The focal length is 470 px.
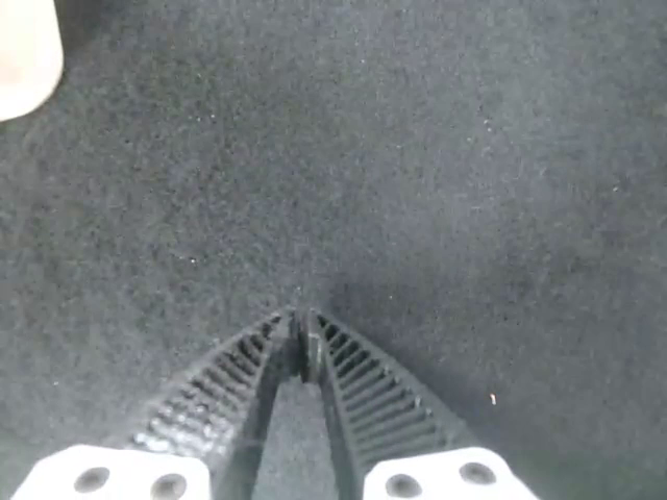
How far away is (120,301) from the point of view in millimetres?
142

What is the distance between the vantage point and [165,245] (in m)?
0.14

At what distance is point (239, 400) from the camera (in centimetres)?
9.5

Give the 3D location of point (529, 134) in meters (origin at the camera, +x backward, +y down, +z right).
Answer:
(-0.140, -0.032, 0.060)

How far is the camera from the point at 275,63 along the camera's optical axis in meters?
0.14

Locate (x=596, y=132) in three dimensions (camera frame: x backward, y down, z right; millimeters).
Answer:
(-139, -33, 79)

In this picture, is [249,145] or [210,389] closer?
[210,389]

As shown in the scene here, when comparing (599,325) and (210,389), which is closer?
(210,389)

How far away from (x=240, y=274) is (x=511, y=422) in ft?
0.29

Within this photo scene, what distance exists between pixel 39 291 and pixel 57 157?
0.134 ft

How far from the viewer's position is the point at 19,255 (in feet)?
0.47

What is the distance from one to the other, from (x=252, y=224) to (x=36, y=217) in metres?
0.07

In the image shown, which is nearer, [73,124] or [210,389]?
[210,389]

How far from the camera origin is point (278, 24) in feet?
0.48

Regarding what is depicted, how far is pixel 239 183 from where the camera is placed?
0.14m

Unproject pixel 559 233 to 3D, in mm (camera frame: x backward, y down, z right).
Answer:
(-138, -3, 67)

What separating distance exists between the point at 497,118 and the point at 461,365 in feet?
0.24

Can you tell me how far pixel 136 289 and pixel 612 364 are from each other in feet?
0.46

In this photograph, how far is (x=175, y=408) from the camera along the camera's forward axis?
3.58 inches

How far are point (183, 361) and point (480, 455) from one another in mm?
90

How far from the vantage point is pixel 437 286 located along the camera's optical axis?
139mm
